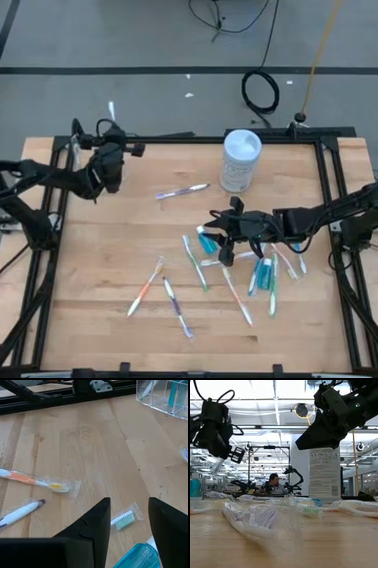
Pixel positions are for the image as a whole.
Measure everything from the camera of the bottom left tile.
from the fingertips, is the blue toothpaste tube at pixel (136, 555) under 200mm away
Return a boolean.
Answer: true
